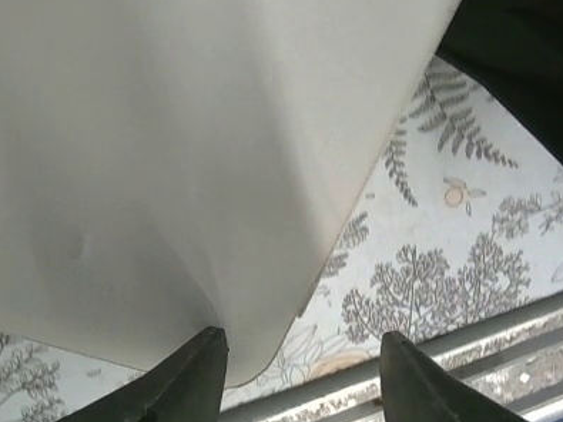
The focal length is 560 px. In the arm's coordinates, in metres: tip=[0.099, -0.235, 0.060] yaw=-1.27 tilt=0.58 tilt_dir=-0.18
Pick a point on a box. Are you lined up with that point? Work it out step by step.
Box: pixel (136, 140)
Spot straight below the gripper: (289, 333)
Offset right in the picture: about -0.036 m
Offset up in the picture: about 0.054 m
Picture right, in the arm's axes = (cos(yaw), sin(yaw)) = (cos(-1.27), sin(-1.27)) = (0.296, -0.955)
Picture up, in the arm's axes = (-sin(yaw), cos(yaw)) = (0.955, 0.296)
Move = offset right * picture right + offset up * picture up = -0.036 * (0.296, -0.955) + 0.054 * (0.955, 0.296) = (0.041, 0.050) m
Target = tip + move = (0.099, -0.235) + (0.041, 0.050) = (0.140, -0.185) m
Length of the move = sqrt(0.041^2 + 0.050^2) = 0.065 m
Lined up (within 0.02 m)? 0.065 >= 0.02, so no
